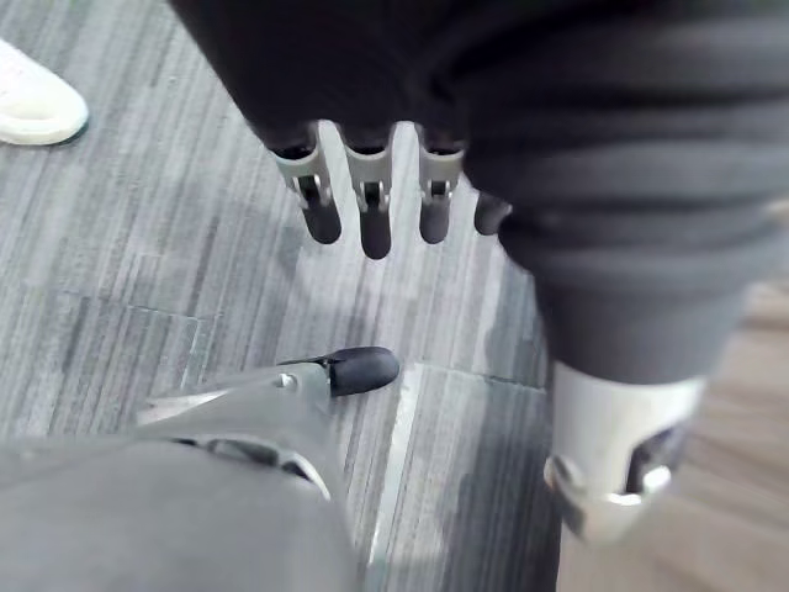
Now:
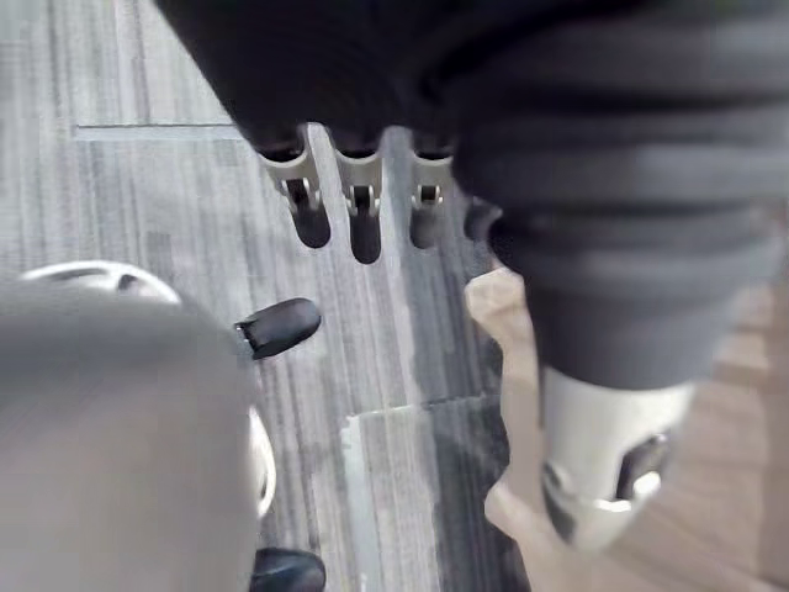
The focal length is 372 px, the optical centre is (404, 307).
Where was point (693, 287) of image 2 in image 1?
on the gripper
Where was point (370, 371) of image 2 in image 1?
[448, 328]
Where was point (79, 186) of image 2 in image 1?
hidden
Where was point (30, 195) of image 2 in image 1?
hidden
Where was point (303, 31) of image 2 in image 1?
on the gripper
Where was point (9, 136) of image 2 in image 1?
hidden
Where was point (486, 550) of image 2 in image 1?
[500, 539]
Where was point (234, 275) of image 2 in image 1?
hidden
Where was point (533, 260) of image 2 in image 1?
on the gripper
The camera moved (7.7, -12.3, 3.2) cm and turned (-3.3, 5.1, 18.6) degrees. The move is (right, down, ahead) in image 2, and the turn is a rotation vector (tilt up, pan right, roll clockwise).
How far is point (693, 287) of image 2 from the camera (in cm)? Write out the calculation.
In image 1: it moves with the camera, so can't triangulate
Estimated depth ~ 5.6 cm
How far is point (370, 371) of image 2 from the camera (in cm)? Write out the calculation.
In image 1: (448, 328)
Lens distortion: small
Without the rotation = (448, 328) rotated by (3.3, -5.1, -18.6) degrees = (416, 297)
Disparity in y = 297 - 371 = -74 px
Pixels from centre = 297 - 307 = -10 px
Depth = (focal length * move down - pixels from centre * move ahead) / disparity = (372 * (-12.3) - (-10) * 3.2) / (-74) = (-4575.6 - (-32)) / (-74) = -4543.6 / (-74) = 61.4 cm
